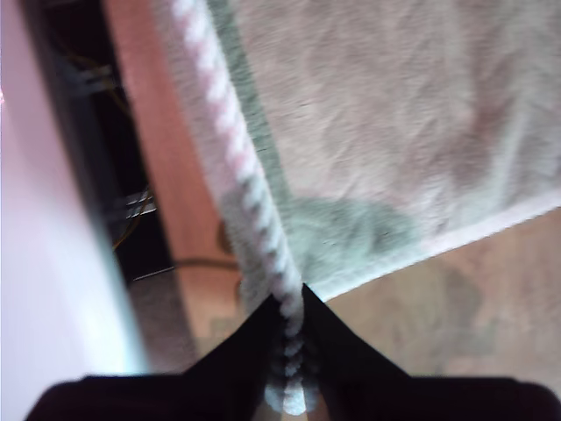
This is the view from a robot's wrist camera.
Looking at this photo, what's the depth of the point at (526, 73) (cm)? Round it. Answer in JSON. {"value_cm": 19}
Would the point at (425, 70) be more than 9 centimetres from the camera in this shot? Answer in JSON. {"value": true}
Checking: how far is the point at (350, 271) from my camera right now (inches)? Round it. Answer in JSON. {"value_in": 8}
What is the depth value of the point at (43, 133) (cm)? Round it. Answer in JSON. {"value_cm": 17}
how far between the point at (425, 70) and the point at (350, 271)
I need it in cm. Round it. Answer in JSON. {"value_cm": 10}
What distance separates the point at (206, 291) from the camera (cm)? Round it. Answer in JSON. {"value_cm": 19}
